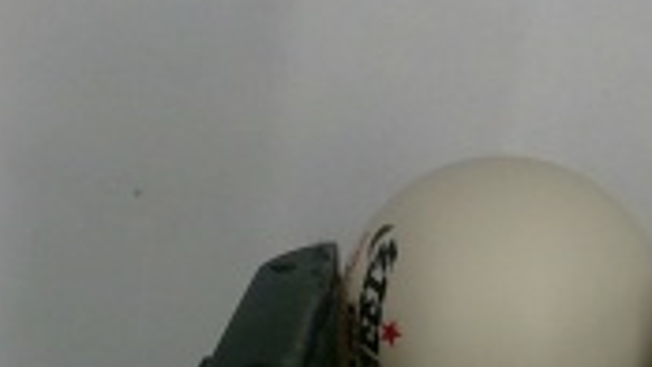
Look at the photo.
farther target (the spot at (511, 219), the spot at (466, 65)): spot at (466, 65)
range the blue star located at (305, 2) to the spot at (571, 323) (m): no blue star in view
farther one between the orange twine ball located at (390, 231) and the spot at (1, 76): not in frame
measured depth of the small white plastic ball located at (503, 320) (m): 0.071
